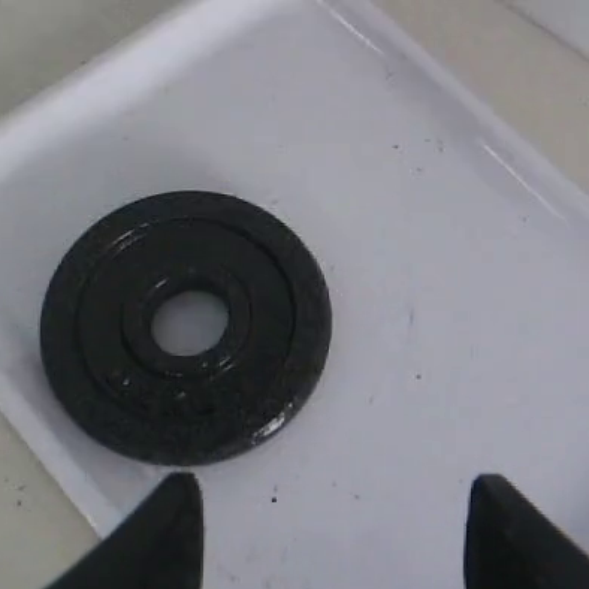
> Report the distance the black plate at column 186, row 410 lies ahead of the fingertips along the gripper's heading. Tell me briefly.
I'd say 10.6 cm.
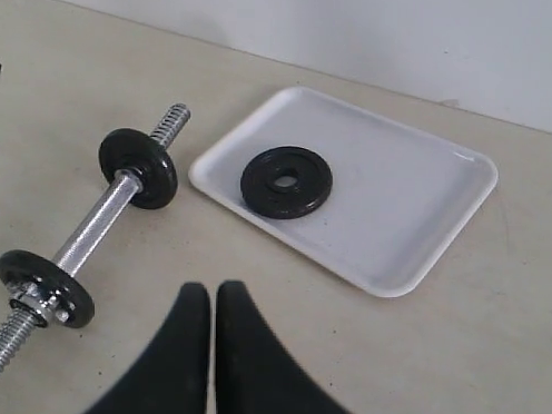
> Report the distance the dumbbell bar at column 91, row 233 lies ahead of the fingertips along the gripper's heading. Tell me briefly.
I'd say 34.4 cm.
